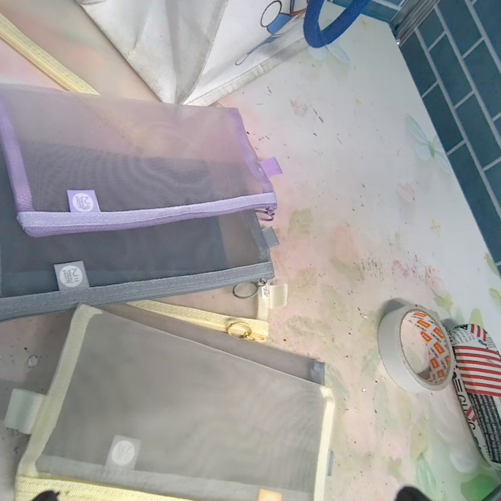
What's the straight-line gap from fingertip to the purple pencil pouch @ (112, 164)? Tell me briefly. roughly 26.6 centimetres
What is the depth gap between the gripper fingertips and the grey pouch @ (58, 271), along the approach direction only? Tell me briefly. Roughly 16.2 centimetres.
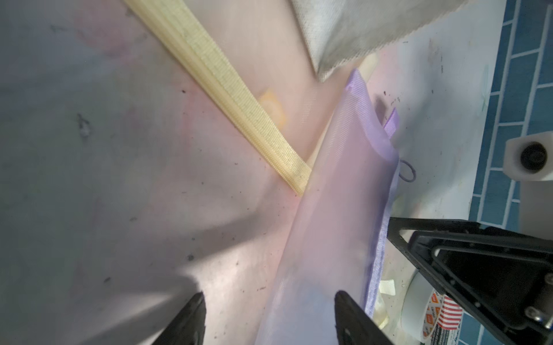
What's the straight-line gap from fingertip to the tape roll @ (423, 301)? Tell me briefly. roughly 28.5 centimetres
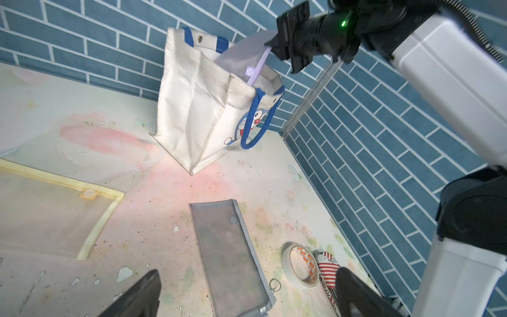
What's the straight-line gap from fingertip to the tape roll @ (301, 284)? Tell me briefly. roughly 36.1 centimetres
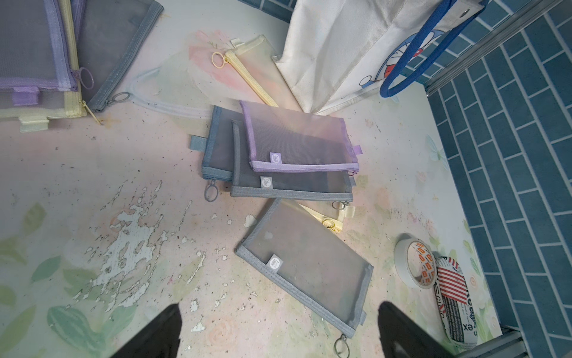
What's the straight-line gap from fingertip to the grey pouch @ (296, 252)? Tell me briefly. roughly 23.4 centimetres
